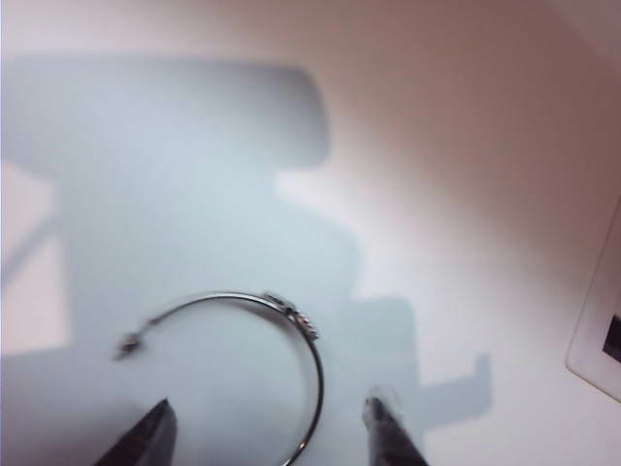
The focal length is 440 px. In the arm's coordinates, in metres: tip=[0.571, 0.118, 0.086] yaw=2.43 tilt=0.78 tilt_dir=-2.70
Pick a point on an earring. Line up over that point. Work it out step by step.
Earring: at (304, 324)
Spot straight below the gripper: (245, 379)
Error right in the image ≈ 0.017 m
Error up in the image ≈ 0.014 m
Image right, in the arm's axes = (cos(yaw), sin(yaw)) = (cos(2.43), sin(2.43)) = (-0.757, 0.653)
Image up, in the arm's axes = (-sin(yaw), cos(yaw)) = (-0.653, -0.757)
Move = error right × image right + error up × image up = 0.017 × (-0.757, 0.653) + 0.014 × (-0.653, -0.757) = (-0.022, 0.001) m
Target = tip + move = (0.571, 0.118) + (-0.022, 0.001) = (0.549, 0.119) m
Length of the move = √((-0.022)² + 0.001²) = 0.022 m
Lined up to begin with (within 0.02 m)? 0.022 ≥ 0.02, so no
